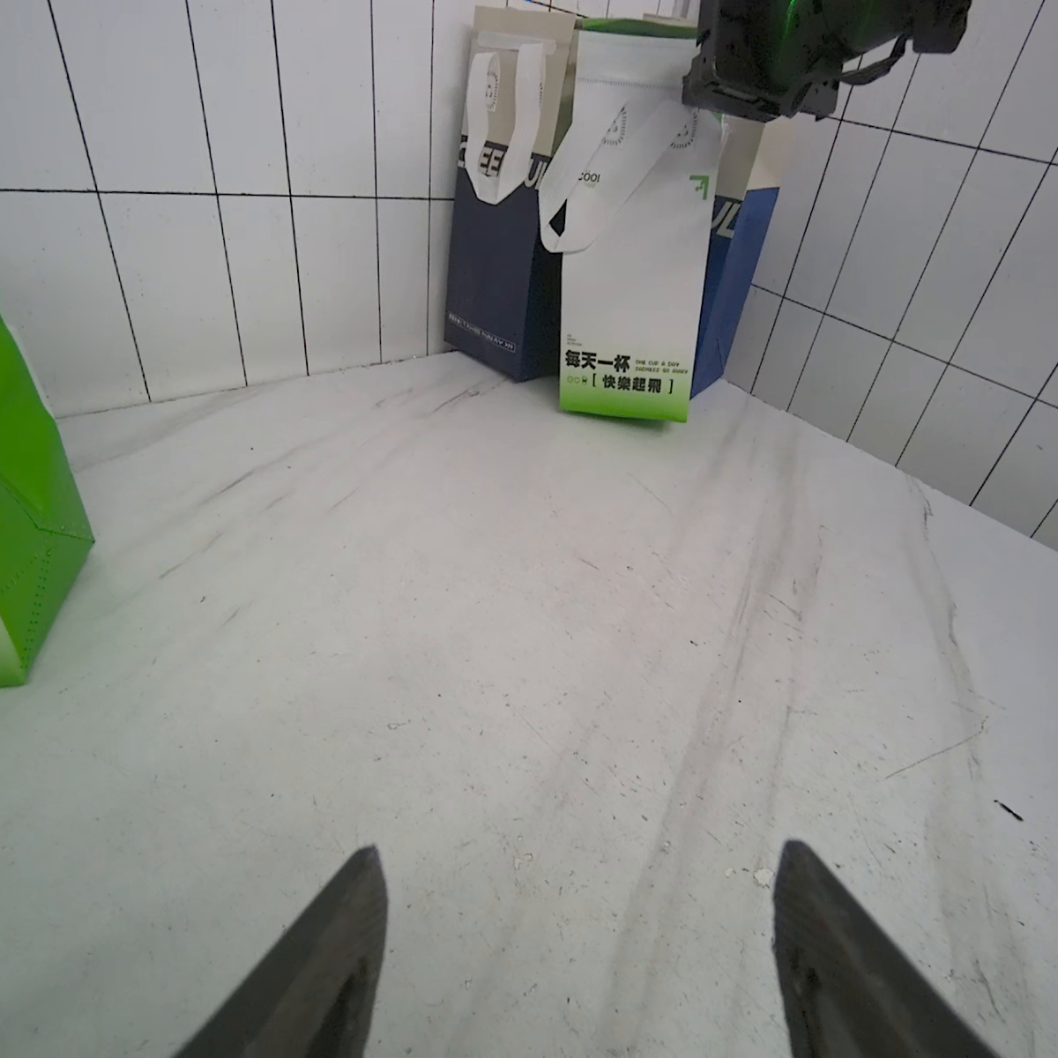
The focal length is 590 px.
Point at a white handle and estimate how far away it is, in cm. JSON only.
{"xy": [672, 115], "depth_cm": 43.3}
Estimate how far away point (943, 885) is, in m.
0.263
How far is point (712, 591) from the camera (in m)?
0.397
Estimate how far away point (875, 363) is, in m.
0.644
